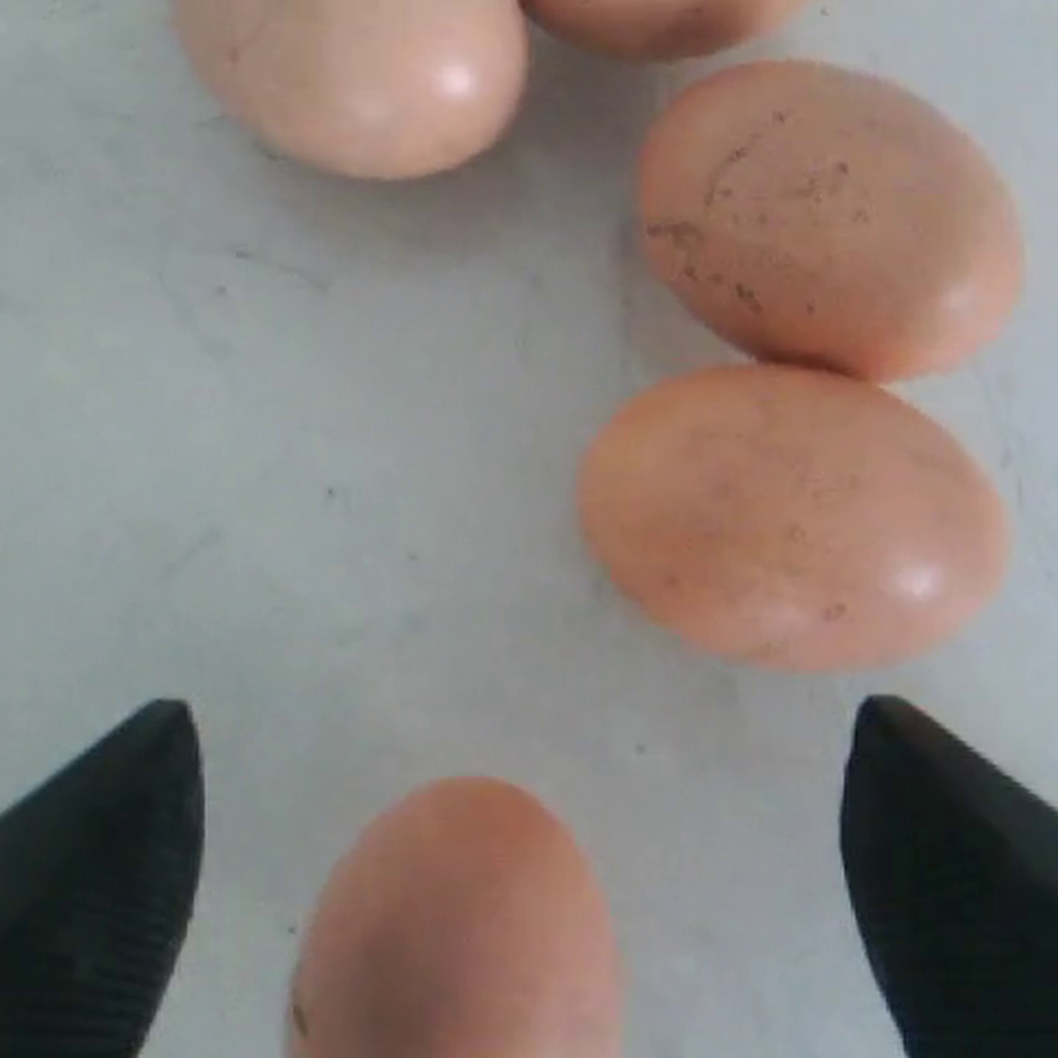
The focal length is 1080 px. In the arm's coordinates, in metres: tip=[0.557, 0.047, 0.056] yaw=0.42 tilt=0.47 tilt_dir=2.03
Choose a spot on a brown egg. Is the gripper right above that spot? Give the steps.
Brown egg: at (832, 225)
Where the gripper would land: (533, 717)
Error right in the picture ≈ 0.038 m
Error up in the picture ≈ 0.068 m
Picture right, in the arm's axes = (cos(yaw), sin(yaw)) = (cos(0.42), sin(0.42)) = (0.913, 0.408)
Picture up, in the arm's axes = (-sin(yaw), cos(yaw)) = (-0.408, 0.913)
Move = error right * picture right + error up * picture up = 0.038 * (0.913, 0.408) + 0.068 * (-0.408, 0.913) = (0.007, 0.078) m
New position = tip + move = (0.557, 0.047) + (0.007, 0.078) = (0.564, 0.125) m
Distance to move = sqrt(0.007^2 + 0.078^2) = 0.078 m
Lined up (within 0.02 m)? 0.078 >= 0.02, so no
